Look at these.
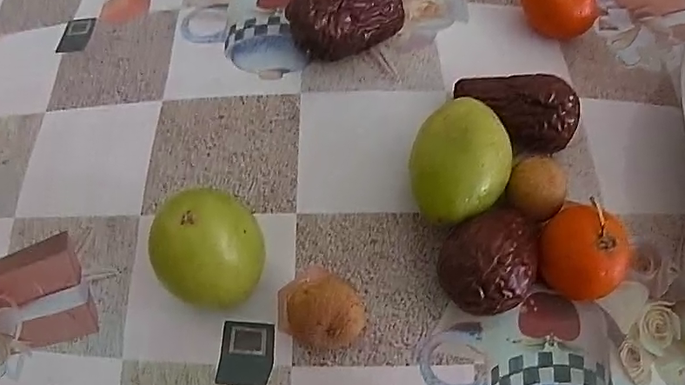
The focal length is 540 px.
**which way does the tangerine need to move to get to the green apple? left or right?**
left

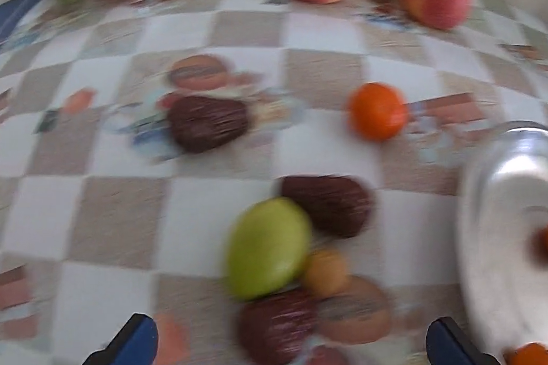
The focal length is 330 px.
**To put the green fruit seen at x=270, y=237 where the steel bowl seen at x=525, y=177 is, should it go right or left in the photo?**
right

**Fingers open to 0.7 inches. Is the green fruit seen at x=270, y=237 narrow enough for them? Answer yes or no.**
no

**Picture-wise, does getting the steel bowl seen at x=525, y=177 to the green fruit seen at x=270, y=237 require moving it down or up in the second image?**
down

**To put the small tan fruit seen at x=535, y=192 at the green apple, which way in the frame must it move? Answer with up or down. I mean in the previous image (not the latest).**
down

